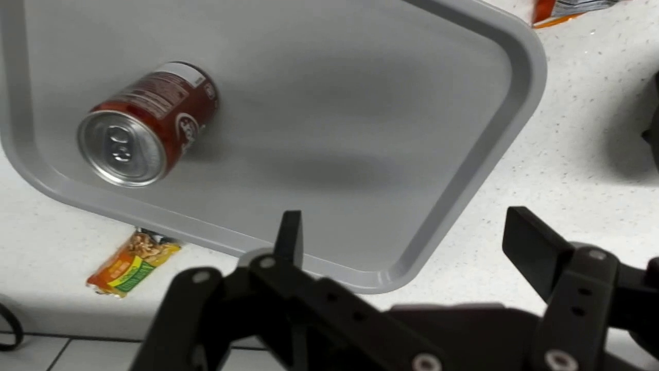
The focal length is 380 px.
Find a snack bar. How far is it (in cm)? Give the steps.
Location: (133, 263)
Edge pixels: (119, 248), (144, 278)
Apparent size = √((144 - 119)² + (278 - 248)²) = 39 px
True size ≈ 4.3 cm
Depth = focal length × true size / apparent size = 380 × 4.3 / 39 = 41.9 cm
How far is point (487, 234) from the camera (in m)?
0.385
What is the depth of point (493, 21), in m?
0.262
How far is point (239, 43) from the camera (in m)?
0.294
